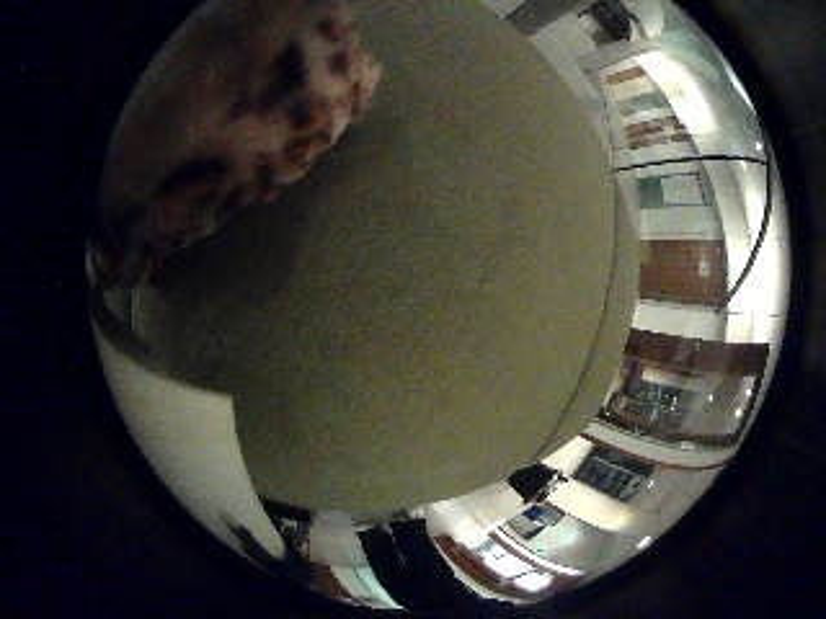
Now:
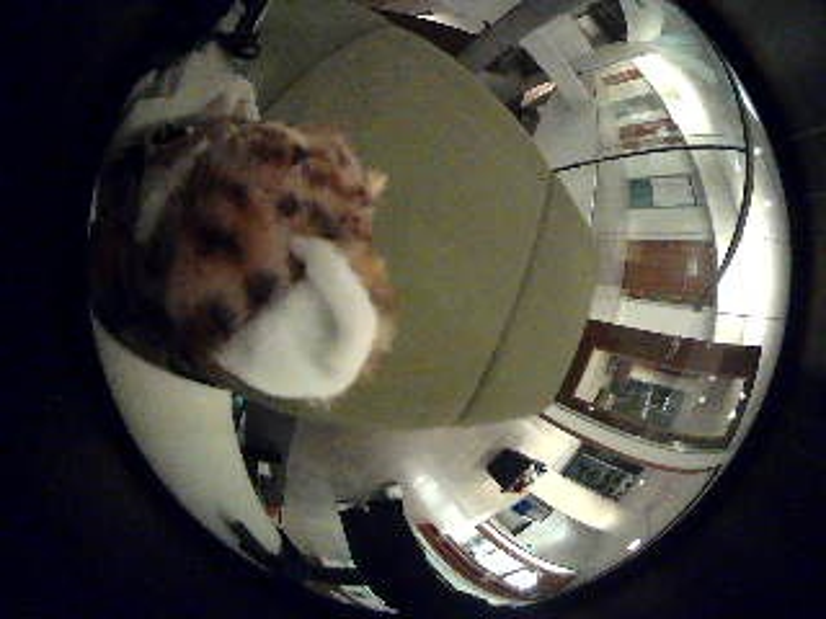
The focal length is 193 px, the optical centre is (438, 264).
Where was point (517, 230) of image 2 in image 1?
[606, 245]
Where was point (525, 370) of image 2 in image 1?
[587, 399]
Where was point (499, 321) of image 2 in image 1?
[585, 357]
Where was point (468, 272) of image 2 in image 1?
[576, 307]
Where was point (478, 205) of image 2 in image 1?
[584, 213]
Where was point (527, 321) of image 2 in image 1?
[601, 349]
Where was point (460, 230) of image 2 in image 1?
[574, 250]
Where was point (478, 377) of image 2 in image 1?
[556, 423]
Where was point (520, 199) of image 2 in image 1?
[605, 207]
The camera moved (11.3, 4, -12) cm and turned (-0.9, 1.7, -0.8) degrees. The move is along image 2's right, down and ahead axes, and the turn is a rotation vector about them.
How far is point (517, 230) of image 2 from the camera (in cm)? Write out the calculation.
Same point in image 1: (606, 245)
Lens distortion: too large to triangulate
Estimated depth ≈ 39.4 cm
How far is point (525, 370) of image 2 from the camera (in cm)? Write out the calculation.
Same point in image 1: (587, 399)
Lens distortion: too large to triangulate
Estimated depth ≈ 46.6 cm
